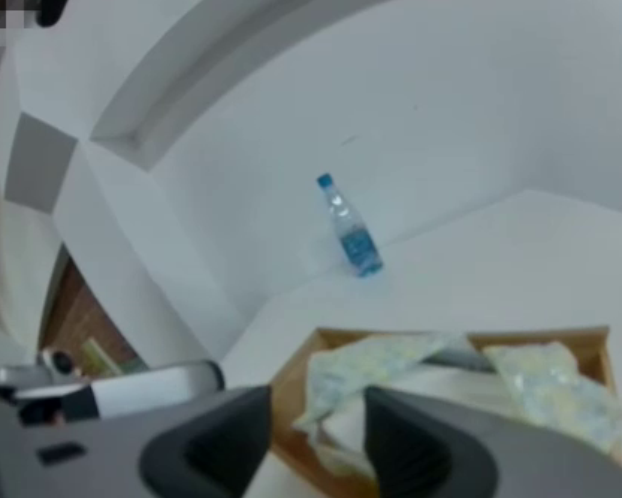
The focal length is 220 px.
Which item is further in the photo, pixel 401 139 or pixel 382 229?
pixel 382 229

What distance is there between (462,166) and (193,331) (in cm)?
80.7

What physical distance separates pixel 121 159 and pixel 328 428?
83.0 cm

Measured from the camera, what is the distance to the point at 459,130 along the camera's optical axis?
0.45m

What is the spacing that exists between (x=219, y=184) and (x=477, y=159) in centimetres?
66.6

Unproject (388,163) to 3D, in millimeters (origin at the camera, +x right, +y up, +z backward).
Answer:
(180, 204, -513)

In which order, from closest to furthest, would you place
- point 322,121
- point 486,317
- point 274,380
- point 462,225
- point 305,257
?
point 274,380
point 486,317
point 462,225
point 322,121
point 305,257

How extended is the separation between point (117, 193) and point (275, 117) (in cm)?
46.9

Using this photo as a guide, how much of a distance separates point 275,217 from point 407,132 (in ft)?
1.27

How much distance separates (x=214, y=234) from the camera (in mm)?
654

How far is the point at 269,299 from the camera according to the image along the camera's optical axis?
2.176 feet

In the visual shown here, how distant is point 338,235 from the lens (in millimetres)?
472

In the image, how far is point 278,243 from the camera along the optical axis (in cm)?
62.7

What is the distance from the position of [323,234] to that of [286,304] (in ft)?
0.68

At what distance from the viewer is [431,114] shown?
1.502 ft

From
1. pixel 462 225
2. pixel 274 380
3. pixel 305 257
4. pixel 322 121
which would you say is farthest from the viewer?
pixel 305 257

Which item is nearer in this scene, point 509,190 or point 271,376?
point 271,376

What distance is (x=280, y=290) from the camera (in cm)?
67.5

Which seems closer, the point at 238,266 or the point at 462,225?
the point at 462,225

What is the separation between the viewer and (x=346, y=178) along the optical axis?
542mm

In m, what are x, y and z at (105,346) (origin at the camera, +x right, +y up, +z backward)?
(-1.365, -0.591, -1.091)

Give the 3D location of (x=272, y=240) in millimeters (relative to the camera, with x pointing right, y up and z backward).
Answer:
(-106, 26, -627)

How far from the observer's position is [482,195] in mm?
485
